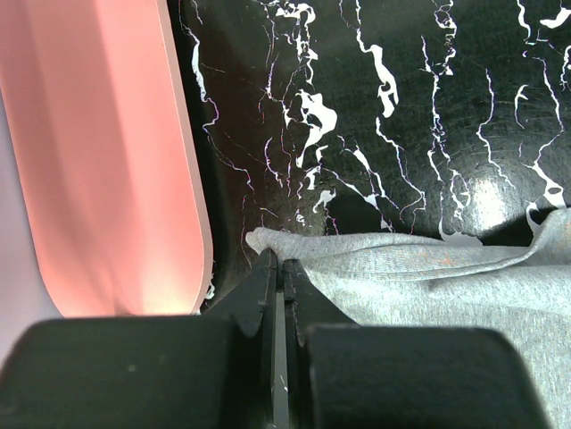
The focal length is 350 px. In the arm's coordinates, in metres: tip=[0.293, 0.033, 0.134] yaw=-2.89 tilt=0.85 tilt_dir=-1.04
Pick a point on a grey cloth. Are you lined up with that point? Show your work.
Grey cloth: pixel (385, 279)
Where the gripper would land if lowered vertically: (320, 241)
Offset right in the picture: about 0.042 m
Offset up in the picture: about -0.023 m
Picture right, in the arm's axes = (cos(yaw), sin(yaw)) = (cos(-2.89), sin(-2.89)) = (-0.969, -0.249)
Picture up, in the arm's axes = (-sin(yaw), cos(yaw)) = (0.249, -0.969)
Move = offset right * picture right + offset up * picture up = 0.042 * (-0.969, -0.249) + (-0.023) * (0.249, -0.969) = (-0.046, 0.012) m
Goal = tip + move = (0.293, 0.033) + (-0.046, 0.012) = (0.247, 0.045) m
Length of the move = sqrt((-0.046)^2 + 0.012^2) = 0.048 m
Lined up (within 0.02 m)? 0.048 >= 0.02, so no
